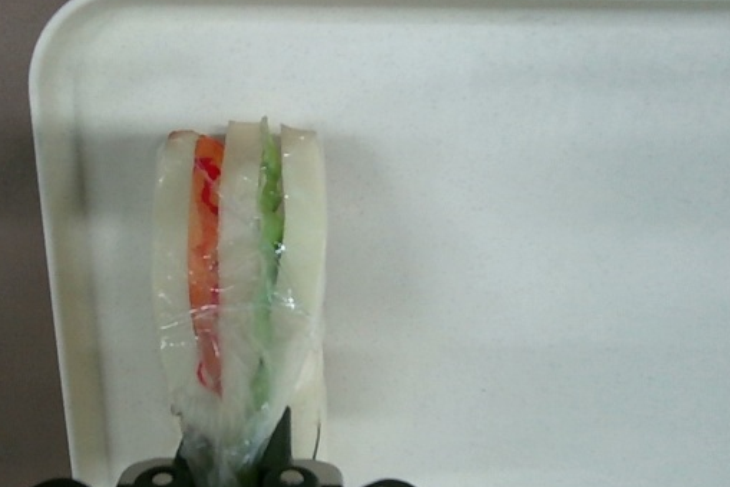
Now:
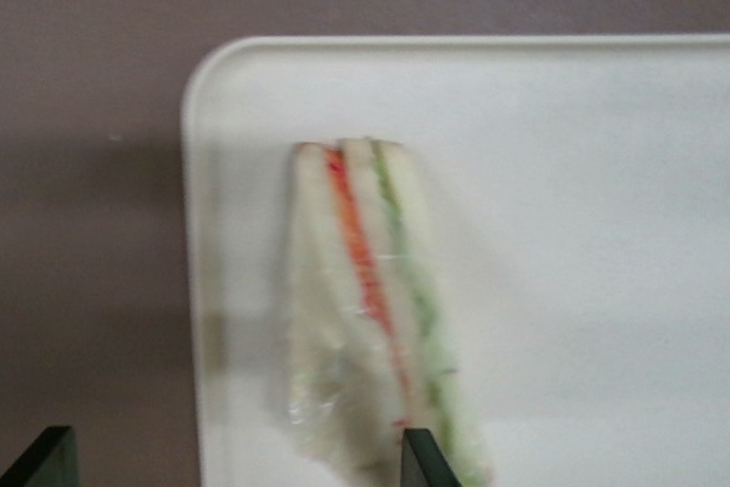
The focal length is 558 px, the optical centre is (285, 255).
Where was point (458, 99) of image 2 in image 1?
[391, 72]
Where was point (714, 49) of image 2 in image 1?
[713, 11]
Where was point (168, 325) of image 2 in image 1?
[29, 364]
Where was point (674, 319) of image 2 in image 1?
[661, 351]
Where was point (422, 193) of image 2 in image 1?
[348, 194]
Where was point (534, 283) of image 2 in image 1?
[490, 309]
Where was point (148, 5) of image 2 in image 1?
out of view
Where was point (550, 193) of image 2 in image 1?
[509, 194]
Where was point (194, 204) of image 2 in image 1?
[53, 208]
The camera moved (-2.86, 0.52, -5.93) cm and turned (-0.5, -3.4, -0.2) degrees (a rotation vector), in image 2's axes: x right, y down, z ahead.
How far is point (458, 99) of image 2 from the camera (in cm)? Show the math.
Match in image 1: (391, 72)
Lens distortion: small
Corrected for the turn = (391, 72) rotated by (0.5, 3.4, 0.2) degrees = (427, 65)
Shift in y = 65 - 99 = -34 px
Pixels from centre = 65 - 255 = -190 px
Depth = (focal length * move down - pixels from centre * move ahead) / shift = (558 * 0.52 - (-190) * (-5.93)) / (-34) = (290.16 - 1126.7) / (-34) = -836.54 / (-34) = 24.6 cm
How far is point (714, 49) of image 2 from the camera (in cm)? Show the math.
Match in image 1: (713, 11)
Lens distortion: small
Corrected for the turn = (713, 11) rotated by (0.5, 3.4, 0.2) degrees = (771, -6)
Shift in x = 771 - 714 = 57 px
Pixels from centre = 771 - 285 = 486 px
Depth = (focal length * move right - pixels from centre * move ahead) / shift = (558 * (-2.86) - 486 * (-5.93)) / 57 = (-1595.88 - (-2881.98)) / 57 = 1286.1 / 57 = 22.6 cm
